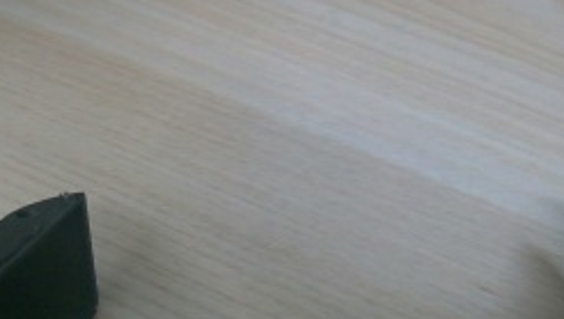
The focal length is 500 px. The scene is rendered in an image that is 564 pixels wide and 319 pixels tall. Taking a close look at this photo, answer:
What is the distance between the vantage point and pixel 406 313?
96 mm

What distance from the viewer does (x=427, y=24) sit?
5.00 inches

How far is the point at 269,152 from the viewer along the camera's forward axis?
0.111m

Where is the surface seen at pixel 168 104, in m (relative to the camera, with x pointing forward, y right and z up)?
(0.117, -0.026, 0.013)

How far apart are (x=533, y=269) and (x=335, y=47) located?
6.7 centimetres

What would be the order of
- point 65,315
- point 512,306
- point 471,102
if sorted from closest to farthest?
point 65,315
point 512,306
point 471,102

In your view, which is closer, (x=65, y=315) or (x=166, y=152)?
(x=65, y=315)

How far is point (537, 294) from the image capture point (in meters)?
0.097

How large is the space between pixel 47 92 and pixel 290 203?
2.51 inches

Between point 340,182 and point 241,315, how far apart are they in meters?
0.035

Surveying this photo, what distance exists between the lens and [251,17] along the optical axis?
0.421ft

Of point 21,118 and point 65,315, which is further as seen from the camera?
point 21,118

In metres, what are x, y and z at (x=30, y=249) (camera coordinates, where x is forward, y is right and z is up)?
(0.066, -0.033, -0.012)

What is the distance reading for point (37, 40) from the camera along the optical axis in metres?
0.126

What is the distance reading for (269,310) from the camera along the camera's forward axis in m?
0.096

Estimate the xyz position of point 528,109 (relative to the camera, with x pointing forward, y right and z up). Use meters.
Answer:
(0.116, 0.058, 0.012)

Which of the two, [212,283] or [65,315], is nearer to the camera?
[65,315]

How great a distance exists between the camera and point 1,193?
0.353ft

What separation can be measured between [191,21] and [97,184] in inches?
1.88

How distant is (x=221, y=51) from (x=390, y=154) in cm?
4.8

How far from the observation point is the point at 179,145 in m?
0.112

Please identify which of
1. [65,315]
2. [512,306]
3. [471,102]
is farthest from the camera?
[471,102]

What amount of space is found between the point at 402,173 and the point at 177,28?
66mm
